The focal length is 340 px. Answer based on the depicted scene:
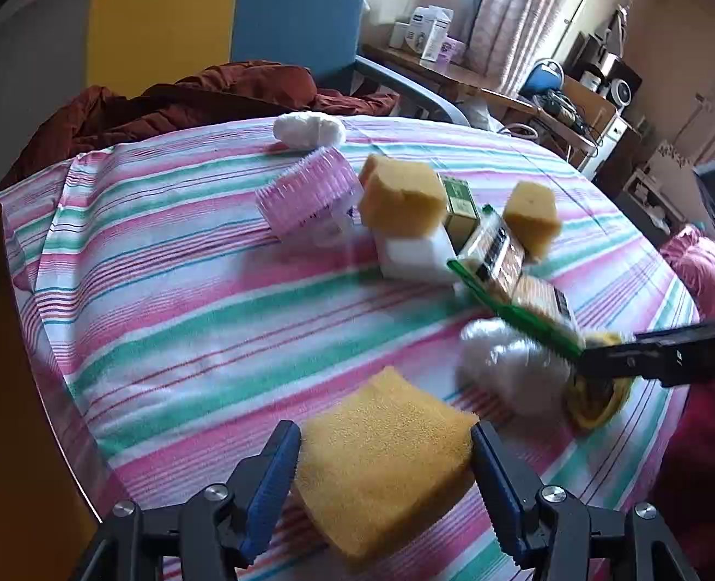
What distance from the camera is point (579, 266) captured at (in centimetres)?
32.0

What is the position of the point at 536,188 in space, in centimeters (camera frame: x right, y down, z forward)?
(18.2, -11.2, 30.1)

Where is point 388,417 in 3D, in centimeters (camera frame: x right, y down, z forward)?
(1.1, 4.6, 11.5)

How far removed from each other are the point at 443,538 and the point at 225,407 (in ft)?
0.399

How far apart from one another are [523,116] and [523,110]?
0.337ft

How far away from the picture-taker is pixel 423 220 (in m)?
0.227

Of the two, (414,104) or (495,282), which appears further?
(414,104)

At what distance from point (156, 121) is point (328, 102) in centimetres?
27.8

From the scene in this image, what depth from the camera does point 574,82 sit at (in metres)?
1.503

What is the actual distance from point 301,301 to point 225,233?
0.083 metres

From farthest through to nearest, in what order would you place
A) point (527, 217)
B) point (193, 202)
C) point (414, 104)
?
1. point (414, 104)
2. point (527, 217)
3. point (193, 202)

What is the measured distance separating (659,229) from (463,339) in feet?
8.484

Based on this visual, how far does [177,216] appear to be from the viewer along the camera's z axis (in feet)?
0.746

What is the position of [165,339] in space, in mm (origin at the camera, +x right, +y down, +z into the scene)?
(-106, 23, 161)

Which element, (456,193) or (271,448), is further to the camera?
(456,193)

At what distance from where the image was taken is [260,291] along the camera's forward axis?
0.649ft

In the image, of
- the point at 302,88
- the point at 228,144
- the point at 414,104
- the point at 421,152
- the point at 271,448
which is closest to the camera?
the point at 271,448

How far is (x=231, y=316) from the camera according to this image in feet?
0.594

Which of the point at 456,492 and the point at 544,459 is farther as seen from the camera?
the point at 544,459

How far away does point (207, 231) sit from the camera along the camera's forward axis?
223mm

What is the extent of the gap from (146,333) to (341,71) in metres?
0.964

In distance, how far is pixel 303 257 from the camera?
0.226 m

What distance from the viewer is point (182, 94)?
0.387 metres
